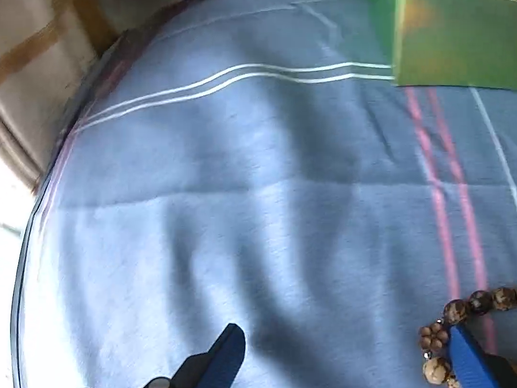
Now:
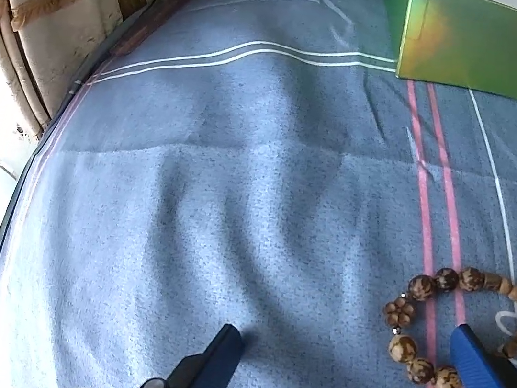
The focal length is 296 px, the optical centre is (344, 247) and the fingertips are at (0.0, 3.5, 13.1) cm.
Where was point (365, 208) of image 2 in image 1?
[384, 242]
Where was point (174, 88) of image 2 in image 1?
[163, 128]
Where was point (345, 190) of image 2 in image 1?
[361, 226]
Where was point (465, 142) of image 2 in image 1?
[475, 151]
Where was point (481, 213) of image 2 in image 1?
[502, 228]
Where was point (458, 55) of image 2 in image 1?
[456, 54]
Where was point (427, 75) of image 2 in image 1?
[426, 79]
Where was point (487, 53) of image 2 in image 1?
[487, 49]
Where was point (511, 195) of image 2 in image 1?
out of view
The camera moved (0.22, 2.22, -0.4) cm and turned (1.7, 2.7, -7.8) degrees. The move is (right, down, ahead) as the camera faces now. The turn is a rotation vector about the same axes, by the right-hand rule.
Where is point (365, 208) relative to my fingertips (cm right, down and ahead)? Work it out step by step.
Same point in image 1: (384, 242)
Lens distortion: small
Corrected for the turn = (384, 242) rotated by (-1.7, -2.7, 7.8) degrees = (370, 255)
Disparity in y = 255 − 208 = 47 px
Pixels from centre = 255 − 247 = 8 px
Depth = (focal length × move down − pixels from centre × move ahead) / disparity = (296 × 2.22 − 8 × (-0.4)) / 47 = (657.12 − (-3.2)) / 47 = 660.32 / 47 = 14.0 cm
Right of the camera = (x − centre x) × depth / focal length = (365 − 344) × 14.0 / 296 = 1.0 cm
Down from the camera = (y − centre y) × depth / focal length = (208 − 247) × 14.0 / 296 = -1.8 cm
From the fingertips = (right, down, depth) − fingertips = (1.0, -1.8, 14.0) − (0.0, 3.5, 13.1) = (1.0, -5.3, 0.9) cm
Would the fingertips close on that exact spot? no
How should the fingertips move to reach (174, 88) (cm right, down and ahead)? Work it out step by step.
Same point in image 1: (163, 128)
Lens distortion: too large to triangulate
Depth ≈ 17.5 cm
Right of the camera ≈ -13.1 cm
Down from the camera ≈ -12.2 cm
From the fingertips = (right, down, depth) − fingertips = (-13.1, -12.2, 17.5) − (0.0, 3.5, 13.1) = (-13.1, -15.7, 4.4) cm
Would the fingertips close on that exact spot? no
